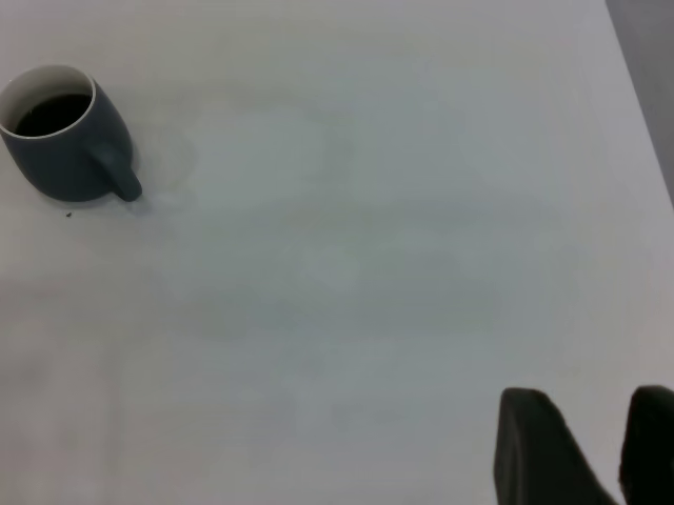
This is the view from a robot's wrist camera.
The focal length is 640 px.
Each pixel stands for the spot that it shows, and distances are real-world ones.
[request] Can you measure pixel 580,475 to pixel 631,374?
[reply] 17.5in.
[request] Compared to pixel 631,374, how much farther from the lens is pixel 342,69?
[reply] 5.7in.
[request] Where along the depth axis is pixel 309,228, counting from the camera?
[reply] 21.7in.
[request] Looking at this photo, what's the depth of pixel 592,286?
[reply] 20.7in.
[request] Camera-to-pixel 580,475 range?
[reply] 3.7in.
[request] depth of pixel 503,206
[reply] 22.1in.
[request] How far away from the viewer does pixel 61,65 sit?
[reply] 21.6in.
